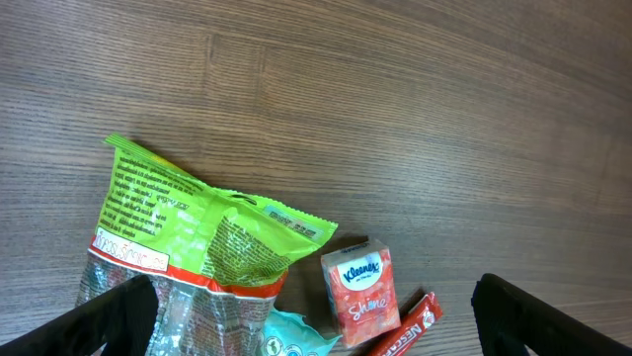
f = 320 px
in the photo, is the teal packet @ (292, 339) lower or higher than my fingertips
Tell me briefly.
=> The teal packet @ (292, 339) is lower in the photo.
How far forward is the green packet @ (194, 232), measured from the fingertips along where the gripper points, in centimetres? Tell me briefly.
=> Looking down the gripper's axis, the fingertips are behind the green packet @ (194, 232) by 8.0 centimetres.
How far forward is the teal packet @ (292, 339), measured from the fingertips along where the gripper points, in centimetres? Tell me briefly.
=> Looking down the gripper's axis, the fingertips are behind the teal packet @ (292, 339) by 8.5 centimetres.
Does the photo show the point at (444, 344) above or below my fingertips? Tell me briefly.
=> In the photo, the point at (444, 344) is below the fingertips.
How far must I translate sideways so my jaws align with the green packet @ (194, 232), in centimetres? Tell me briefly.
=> To be in line with the green packet @ (194, 232), the fingertips should slide 6.9 centimetres left.
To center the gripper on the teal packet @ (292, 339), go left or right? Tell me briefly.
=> In this image, the teal packet @ (292, 339) sits on the gripper's left.
